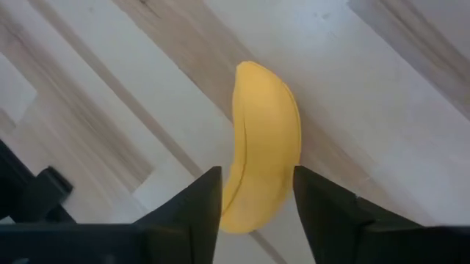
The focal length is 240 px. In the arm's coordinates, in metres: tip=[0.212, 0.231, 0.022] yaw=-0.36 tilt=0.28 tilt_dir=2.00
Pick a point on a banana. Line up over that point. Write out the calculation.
Banana: pixel (266, 119)
Spot straight below the gripper: (259, 171)
Error right in the picture ≈ 0.003 m
Error up in the picture ≈ 0.024 m
Picture right, in the arm's axes = (cos(yaw), sin(yaw)) = (cos(-0.36), sin(-0.36)) = (0.936, -0.352)
Picture up, in the arm's axes = (-sin(yaw), cos(yaw)) = (0.352, 0.936)
Move = error right · picture right + error up · picture up = 0.003 · (0.936, -0.352) + 0.024 · (0.352, 0.936) = (0.011, 0.021) m
Target = tip + move = (0.212, 0.231) + (0.011, 0.021) = (0.223, 0.252) m
Distance to move = √(0.011² + 0.021²) = 0.024 m
Lined up to begin with (within 0.02 m)? 0.024 ≥ 0.02, so no
